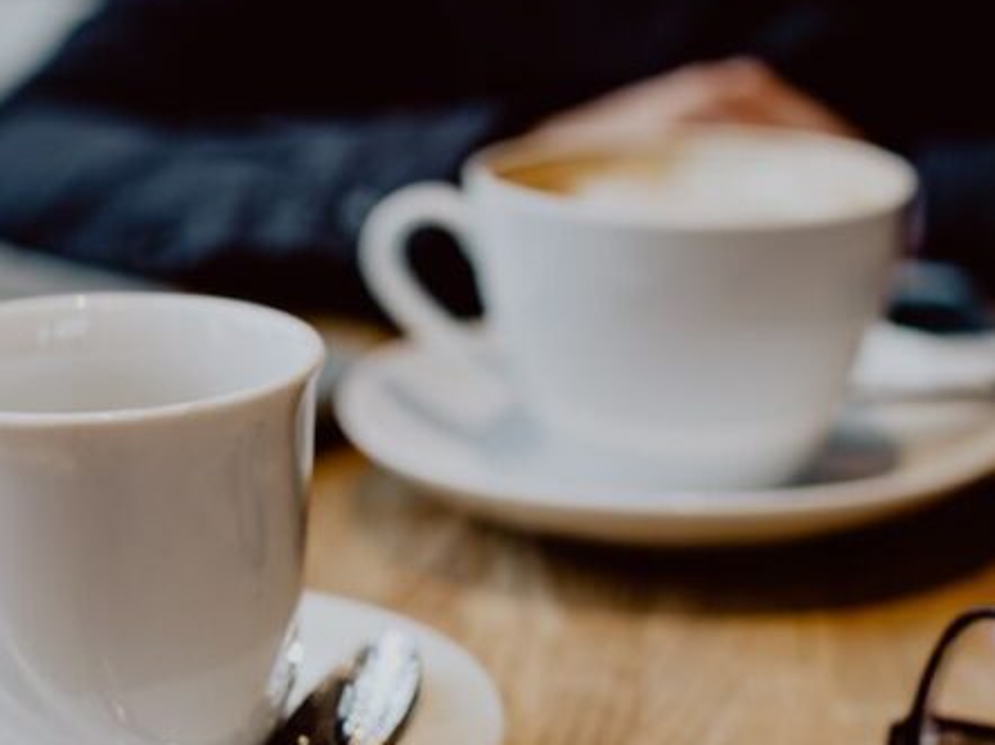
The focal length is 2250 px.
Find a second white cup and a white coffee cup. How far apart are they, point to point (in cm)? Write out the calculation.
Second white cup: pixel (665, 293), depth: about 51.3 cm
White coffee cup: pixel (66, 543), depth: about 36.2 cm
Difference in the image plane: about 11.5 cm
Depth difference = 51.3 - 36.2 = 15.1 cm
Straight-line distance = sqrt(difference in the image plane^2 + depth difference^2) = sqrt(11.5^2 + 15.1^2) = 19.0 cm
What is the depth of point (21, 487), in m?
0.358
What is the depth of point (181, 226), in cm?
77.0
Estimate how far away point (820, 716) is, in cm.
46.8
